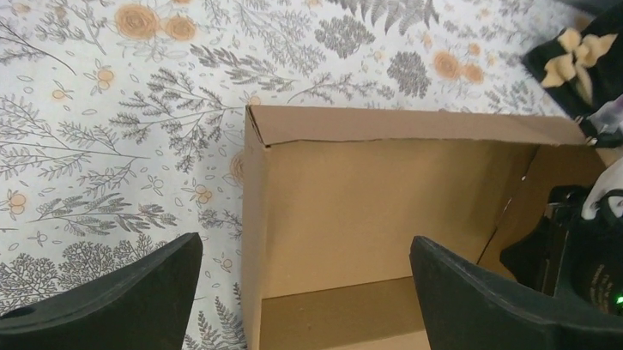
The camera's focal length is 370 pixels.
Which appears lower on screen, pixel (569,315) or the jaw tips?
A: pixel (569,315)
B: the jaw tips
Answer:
A
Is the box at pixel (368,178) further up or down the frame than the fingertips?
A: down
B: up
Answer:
B
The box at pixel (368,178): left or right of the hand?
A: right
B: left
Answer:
A
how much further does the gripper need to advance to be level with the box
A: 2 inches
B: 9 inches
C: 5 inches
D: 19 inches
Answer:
C
